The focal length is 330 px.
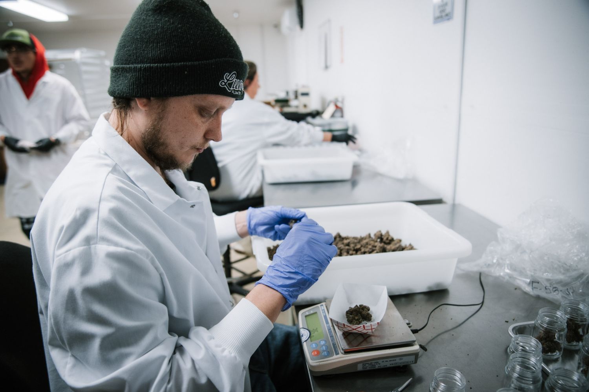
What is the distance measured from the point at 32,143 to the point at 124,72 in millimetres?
2612

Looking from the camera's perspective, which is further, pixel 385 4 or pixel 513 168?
pixel 385 4

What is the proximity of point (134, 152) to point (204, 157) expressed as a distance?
1.38 m

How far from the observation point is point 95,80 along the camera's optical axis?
21.4 feet

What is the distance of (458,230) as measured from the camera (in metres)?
1.34

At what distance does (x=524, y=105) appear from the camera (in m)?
1.17

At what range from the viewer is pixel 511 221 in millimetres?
1237

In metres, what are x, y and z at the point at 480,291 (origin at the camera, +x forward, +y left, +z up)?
(1.01, -0.56, -0.29)

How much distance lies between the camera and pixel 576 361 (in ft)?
2.46

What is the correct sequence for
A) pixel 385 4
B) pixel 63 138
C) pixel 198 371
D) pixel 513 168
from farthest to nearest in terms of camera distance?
pixel 63 138 > pixel 385 4 > pixel 513 168 > pixel 198 371

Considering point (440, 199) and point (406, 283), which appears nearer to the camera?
point (406, 283)

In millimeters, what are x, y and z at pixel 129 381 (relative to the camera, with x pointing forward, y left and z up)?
(597, 295, -332)

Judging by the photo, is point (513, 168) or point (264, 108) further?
point (264, 108)

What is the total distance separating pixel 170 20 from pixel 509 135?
1215 millimetres

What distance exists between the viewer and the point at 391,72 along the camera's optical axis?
2195mm

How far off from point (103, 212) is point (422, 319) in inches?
32.0

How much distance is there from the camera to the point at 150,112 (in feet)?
2.62

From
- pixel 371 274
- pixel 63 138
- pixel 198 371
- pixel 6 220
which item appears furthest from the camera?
pixel 6 220

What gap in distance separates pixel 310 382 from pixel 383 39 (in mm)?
2202

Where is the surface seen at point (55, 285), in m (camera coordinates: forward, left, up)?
(0.61, 0.43, -0.16)

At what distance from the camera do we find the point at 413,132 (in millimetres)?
1960

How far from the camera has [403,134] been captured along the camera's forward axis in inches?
82.7

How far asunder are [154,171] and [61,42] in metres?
9.64
